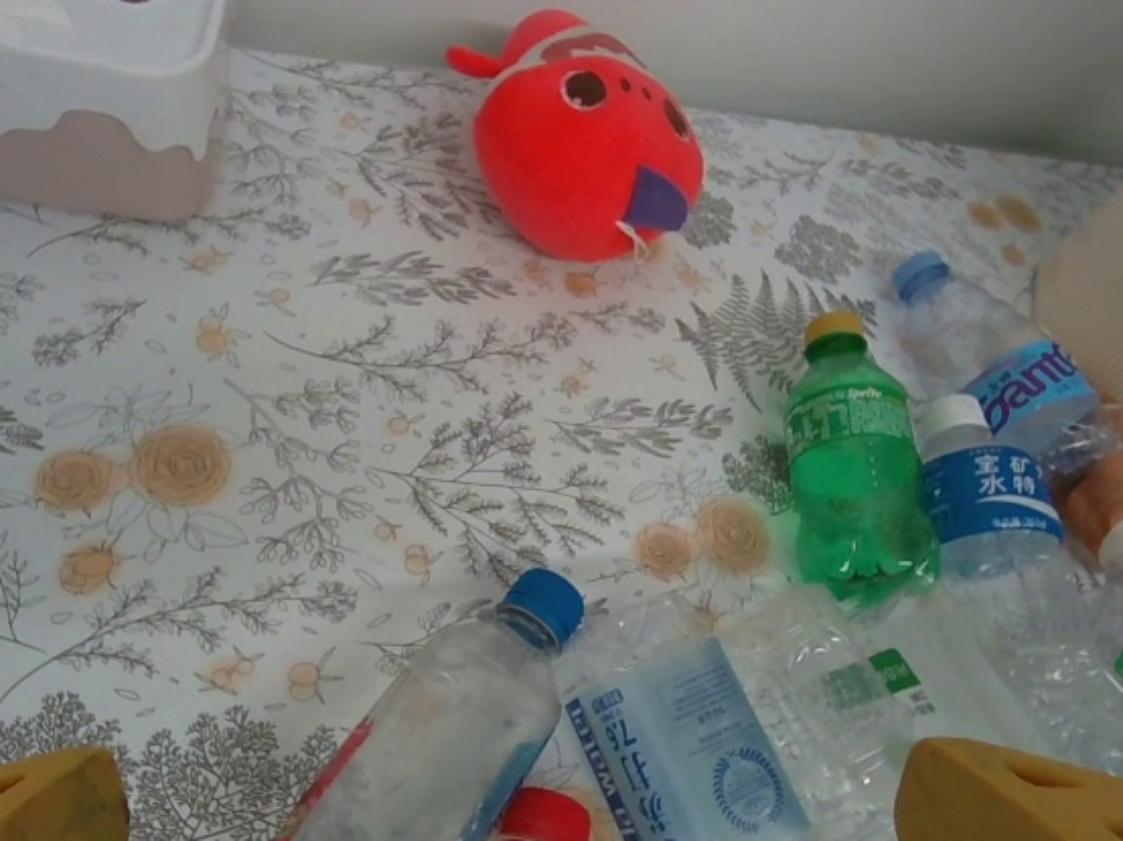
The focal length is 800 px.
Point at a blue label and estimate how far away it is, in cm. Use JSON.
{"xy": [982, 487], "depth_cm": 38.4}
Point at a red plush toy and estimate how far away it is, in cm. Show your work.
Location: (586, 146)
Edge pixels: (485, 175), (672, 95)
Span in pixels = sqrt((672 - 485)^2 + (175 - 95)^2) = 203 px
True span: about 10.3 cm
Distance = focal length * true span / span in pixels = 800 * 10.3 / 203 = 40.6 cm
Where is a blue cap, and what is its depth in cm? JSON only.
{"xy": [923, 268], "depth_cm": 49.5}
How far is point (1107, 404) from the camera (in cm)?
49.3
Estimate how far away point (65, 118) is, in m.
0.33
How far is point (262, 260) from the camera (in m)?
0.40
